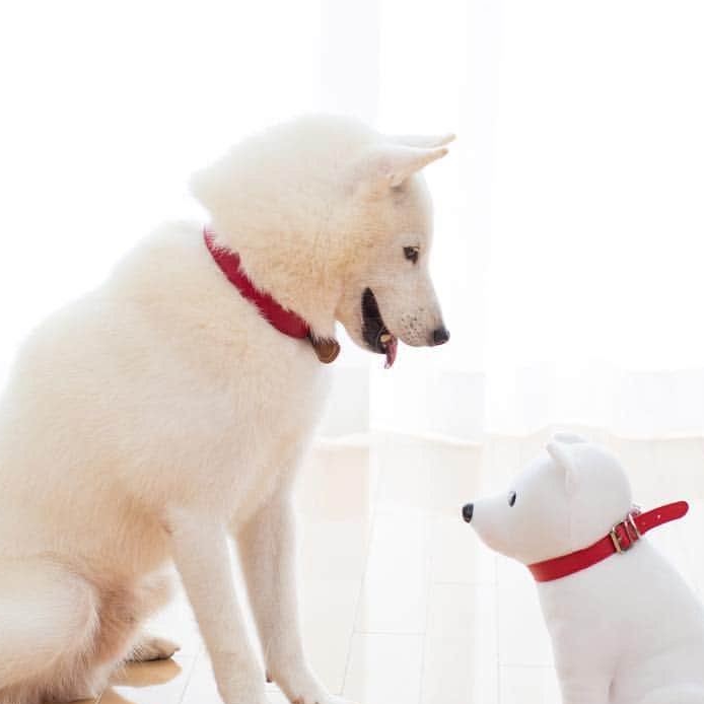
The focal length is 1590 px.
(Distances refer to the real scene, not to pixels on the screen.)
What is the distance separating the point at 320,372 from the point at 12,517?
0.49 metres

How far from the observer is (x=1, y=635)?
220cm

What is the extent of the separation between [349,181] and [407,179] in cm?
8

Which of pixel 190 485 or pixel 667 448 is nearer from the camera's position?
pixel 190 485

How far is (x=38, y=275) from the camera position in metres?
3.76

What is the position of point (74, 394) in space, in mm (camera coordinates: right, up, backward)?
(-388, -59, -2234)

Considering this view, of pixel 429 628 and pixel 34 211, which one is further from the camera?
pixel 34 211

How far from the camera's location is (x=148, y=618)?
2.40 m

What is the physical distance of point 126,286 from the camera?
7.37ft

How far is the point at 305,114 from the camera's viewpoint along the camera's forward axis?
2.17m

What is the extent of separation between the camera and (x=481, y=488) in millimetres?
3401

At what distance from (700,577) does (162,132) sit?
5.27 ft

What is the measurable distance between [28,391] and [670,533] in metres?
1.41

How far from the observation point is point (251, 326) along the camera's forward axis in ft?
7.06

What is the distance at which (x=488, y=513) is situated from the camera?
2.13m

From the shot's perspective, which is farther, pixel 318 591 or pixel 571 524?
pixel 318 591

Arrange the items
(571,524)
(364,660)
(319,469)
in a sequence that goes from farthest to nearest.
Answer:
(319,469) → (364,660) → (571,524)

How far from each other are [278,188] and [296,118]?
112 millimetres

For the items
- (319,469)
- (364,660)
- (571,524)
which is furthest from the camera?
(319,469)

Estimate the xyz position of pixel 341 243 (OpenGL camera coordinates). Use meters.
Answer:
(-0.01, 0.14, -2.10)

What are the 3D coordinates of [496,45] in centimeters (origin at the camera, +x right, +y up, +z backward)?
(32, 69, -359)

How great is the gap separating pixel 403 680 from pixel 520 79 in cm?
166

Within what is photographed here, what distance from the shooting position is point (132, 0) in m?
3.61
